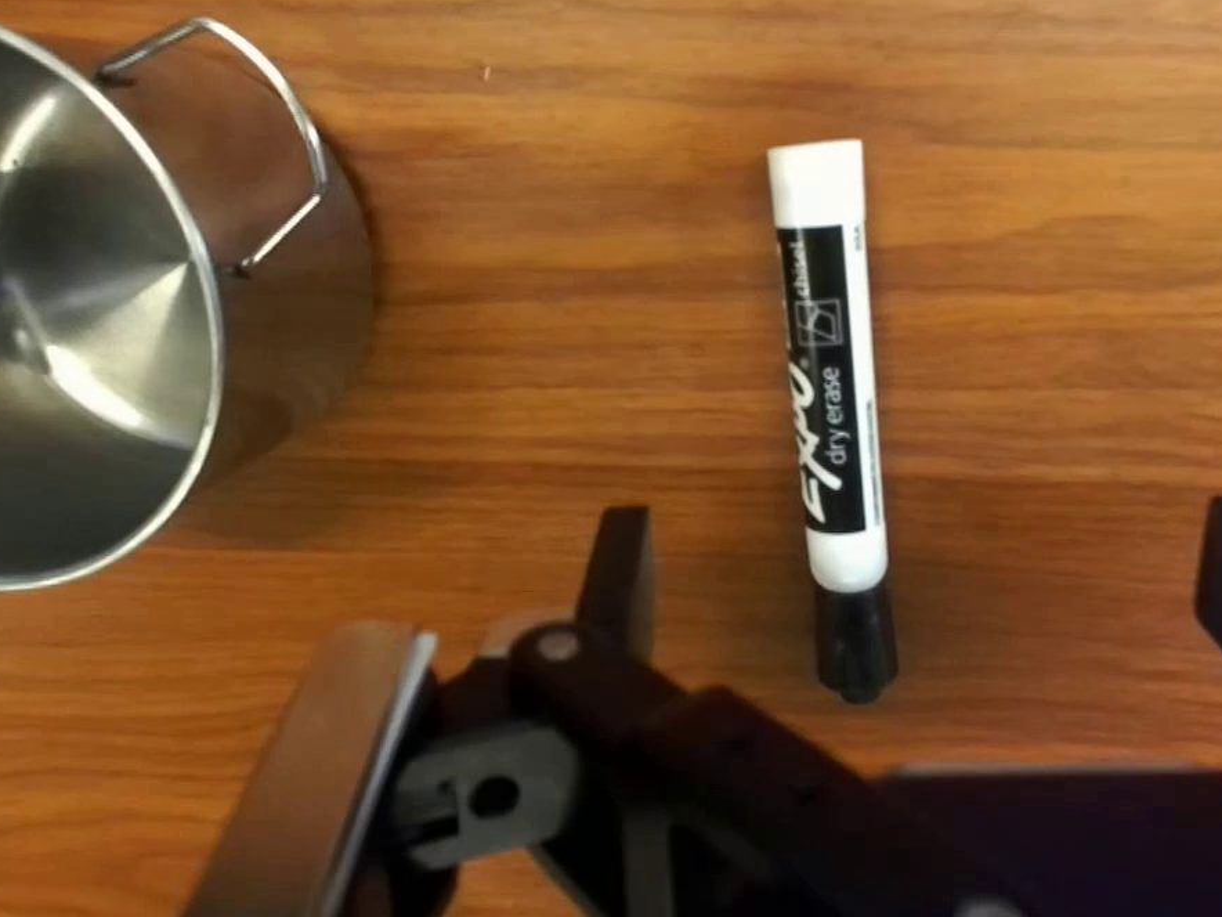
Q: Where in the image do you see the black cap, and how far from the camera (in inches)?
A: x=856, y=641, 9.4 inches
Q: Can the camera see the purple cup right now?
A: No.
